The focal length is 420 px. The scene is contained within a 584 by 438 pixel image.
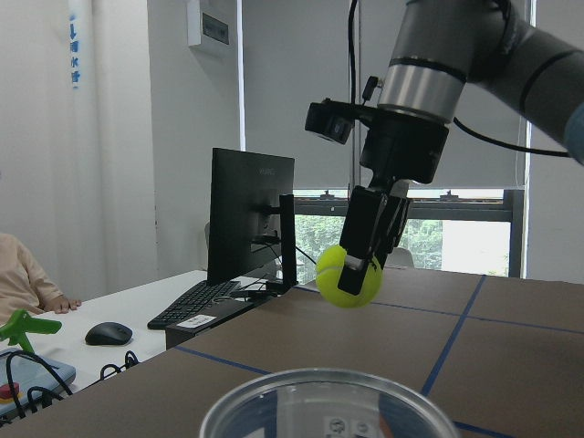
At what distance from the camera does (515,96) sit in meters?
0.403

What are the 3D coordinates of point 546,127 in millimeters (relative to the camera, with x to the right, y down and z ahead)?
(234, -86, 388)

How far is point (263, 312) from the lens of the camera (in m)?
0.880

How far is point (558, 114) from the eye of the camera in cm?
36.9

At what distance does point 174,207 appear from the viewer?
2.348 m

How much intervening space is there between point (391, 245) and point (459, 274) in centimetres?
83.2

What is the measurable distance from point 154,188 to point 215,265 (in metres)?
1.382

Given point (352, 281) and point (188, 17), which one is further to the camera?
point (188, 17)

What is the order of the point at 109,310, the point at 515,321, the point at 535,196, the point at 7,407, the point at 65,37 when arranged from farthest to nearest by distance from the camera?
the point at 65,37, the point at 535,196, the point at 109,310, the point at 515,321, the point at 7,407

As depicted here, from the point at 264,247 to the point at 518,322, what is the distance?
25.76 inches

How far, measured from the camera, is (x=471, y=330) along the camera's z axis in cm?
76.9

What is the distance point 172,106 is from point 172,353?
6.196 feet

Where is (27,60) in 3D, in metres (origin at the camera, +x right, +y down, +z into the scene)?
(-1.413, -0.857, 2.254)

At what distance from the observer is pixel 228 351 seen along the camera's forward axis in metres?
0.685

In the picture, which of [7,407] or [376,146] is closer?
[376,146]

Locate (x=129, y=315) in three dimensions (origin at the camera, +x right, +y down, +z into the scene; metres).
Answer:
(-0.452, 0.262, 1.175)

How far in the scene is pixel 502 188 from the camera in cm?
229.7

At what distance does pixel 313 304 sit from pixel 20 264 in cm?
107.9

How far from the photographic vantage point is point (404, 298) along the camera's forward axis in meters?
0.968

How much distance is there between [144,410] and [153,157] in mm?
1849

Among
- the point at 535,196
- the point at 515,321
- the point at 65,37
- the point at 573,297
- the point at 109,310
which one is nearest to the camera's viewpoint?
the point at 515,321

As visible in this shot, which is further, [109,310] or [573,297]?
[109,310]

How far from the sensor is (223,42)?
102.17 inches
